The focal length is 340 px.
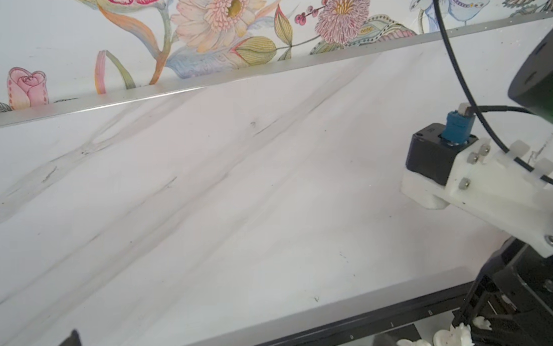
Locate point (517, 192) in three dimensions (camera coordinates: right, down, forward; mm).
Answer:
(141, 10, 224)

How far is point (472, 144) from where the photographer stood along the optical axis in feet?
0.774

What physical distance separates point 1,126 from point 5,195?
0.338 ft

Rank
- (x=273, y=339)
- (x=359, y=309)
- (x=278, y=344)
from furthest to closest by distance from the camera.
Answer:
(x=359, y=309), (x=273, y=339), (x=278, y=344)

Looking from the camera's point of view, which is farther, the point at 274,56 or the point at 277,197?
the point at 274,56

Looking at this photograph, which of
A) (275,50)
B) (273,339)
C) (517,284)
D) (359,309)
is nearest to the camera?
(517,284)

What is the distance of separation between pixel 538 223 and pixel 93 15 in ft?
1.431

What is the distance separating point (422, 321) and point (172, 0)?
404 millimetres

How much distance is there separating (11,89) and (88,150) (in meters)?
0.139

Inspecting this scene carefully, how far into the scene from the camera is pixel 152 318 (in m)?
0.275

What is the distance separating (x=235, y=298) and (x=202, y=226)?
0.073 m

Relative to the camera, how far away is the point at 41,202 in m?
0.313

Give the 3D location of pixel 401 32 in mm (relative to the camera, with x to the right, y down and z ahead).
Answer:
(205, -222, 598)

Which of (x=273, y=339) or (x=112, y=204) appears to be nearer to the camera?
(x=273, y=339)

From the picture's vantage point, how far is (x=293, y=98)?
0.451 m

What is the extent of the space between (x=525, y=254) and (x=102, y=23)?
0.433 m

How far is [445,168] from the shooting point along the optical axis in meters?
0.234

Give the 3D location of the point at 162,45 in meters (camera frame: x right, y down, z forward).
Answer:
(-0.153, -0.159, 0.426)

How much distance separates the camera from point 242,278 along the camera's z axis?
0.307 metres

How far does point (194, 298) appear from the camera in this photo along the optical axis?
29.0 centimetres

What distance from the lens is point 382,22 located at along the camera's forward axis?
568 mm

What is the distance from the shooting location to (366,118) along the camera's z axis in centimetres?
44.8

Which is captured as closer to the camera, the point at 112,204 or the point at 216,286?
the point at 216,286
